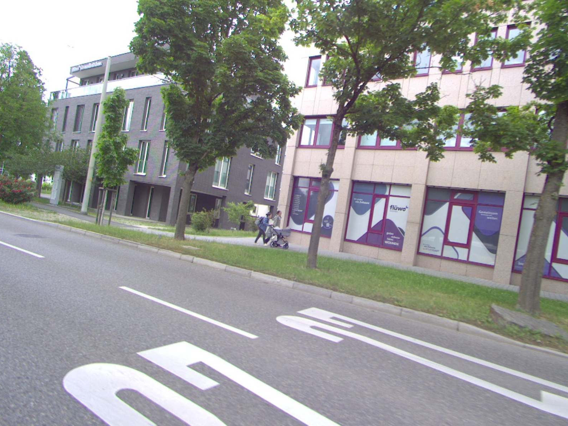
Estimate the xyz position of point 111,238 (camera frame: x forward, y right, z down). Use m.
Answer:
(11.99, -5.69, 0.82)

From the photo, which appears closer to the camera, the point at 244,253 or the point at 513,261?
the point at 244,253

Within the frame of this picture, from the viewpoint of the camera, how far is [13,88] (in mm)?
22259

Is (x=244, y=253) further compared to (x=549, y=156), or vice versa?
(x=244, y=253)

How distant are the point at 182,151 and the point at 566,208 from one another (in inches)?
559

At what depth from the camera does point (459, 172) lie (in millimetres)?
14517

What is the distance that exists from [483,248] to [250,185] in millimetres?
22068

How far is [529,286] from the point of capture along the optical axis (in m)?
7.29

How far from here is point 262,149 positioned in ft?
42.1

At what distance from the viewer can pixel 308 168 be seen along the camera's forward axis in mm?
19289

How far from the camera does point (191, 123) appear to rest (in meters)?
12.9

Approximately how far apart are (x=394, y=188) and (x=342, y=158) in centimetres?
317

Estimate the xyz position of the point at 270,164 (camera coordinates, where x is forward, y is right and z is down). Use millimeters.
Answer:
(34031, -1238, -4489)

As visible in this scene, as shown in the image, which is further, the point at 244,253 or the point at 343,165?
the point at 343,165

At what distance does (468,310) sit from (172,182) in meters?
23.3

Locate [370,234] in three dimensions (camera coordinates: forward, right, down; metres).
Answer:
(16.91, 4.27, 1.00)

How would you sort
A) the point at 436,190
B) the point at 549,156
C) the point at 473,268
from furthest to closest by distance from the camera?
the point at 436,190 → the point at 473,268 → the point at 549,156

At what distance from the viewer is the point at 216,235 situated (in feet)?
63.2

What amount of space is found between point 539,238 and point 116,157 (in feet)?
49.5

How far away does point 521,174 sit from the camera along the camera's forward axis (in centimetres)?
1299

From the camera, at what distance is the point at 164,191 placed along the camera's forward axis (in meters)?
29.6

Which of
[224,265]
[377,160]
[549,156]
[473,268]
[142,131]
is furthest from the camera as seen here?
[142,131]

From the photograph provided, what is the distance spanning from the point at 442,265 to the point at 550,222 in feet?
25.8
